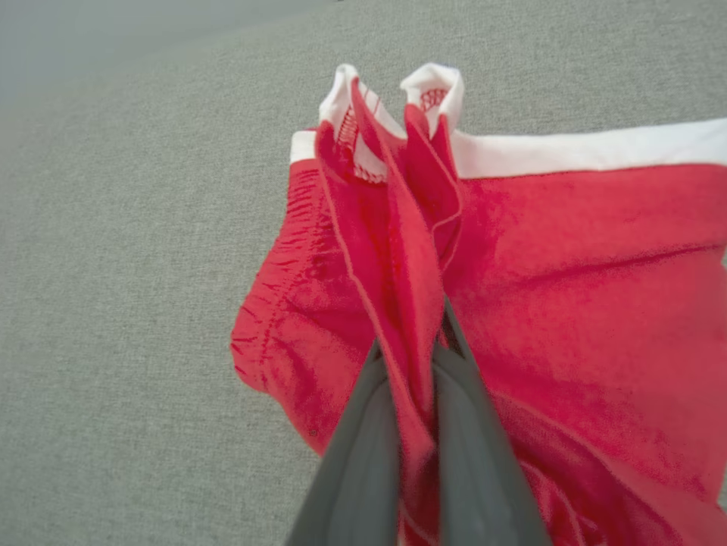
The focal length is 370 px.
> Which is more close to camera, the point at 540,333 or the point at 687,51?
The point at 540,333.
> Need depth of the shorts at 601,302 from the camera.
About 137 mm.
> How far is the point at 286,444 from where the picture was taken?
About 173 mm.
> How far does the point at 462,145 lie from the point of view of this shot?
About 180 mm.
> Estimate the distance between the camera and the point at 631,86.
About 172 mm.
